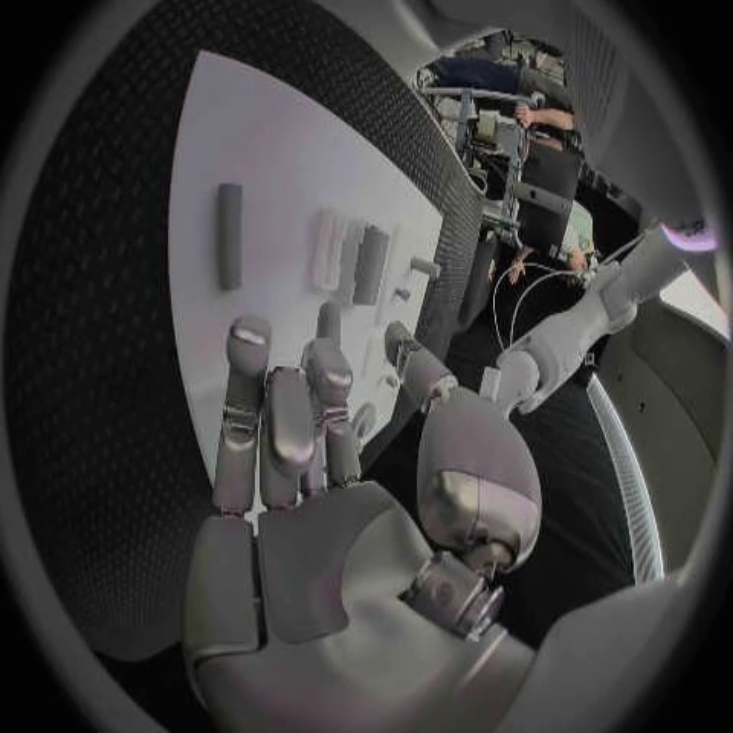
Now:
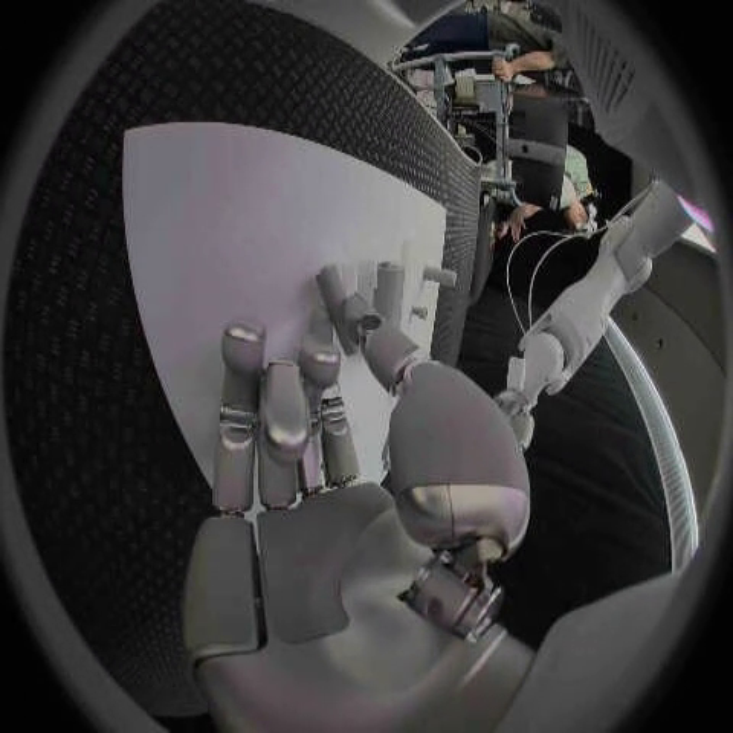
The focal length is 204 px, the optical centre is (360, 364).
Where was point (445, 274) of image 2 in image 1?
[431, 266]
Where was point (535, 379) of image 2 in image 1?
[508, 393]
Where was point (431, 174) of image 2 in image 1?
[433, 182]
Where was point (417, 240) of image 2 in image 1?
[410, 231]
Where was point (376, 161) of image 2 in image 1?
[383, 150]
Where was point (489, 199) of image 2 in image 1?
[492, 235]
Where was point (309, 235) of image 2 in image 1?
[317, 183]
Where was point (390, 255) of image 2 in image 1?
[382, 231]
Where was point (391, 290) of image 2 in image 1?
[377, 250]
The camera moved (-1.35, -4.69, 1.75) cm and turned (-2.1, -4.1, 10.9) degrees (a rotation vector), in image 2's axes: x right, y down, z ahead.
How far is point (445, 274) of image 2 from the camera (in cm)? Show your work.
In image 1: (431, 266)
Lens distortion: too large to triangulate
Depth by eye ~ 23.8 cm
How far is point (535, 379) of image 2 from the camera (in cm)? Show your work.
In image 1: (508, 393)
Lens distortion: too large to triangulate
Depth by eye ~ 29.1 cm
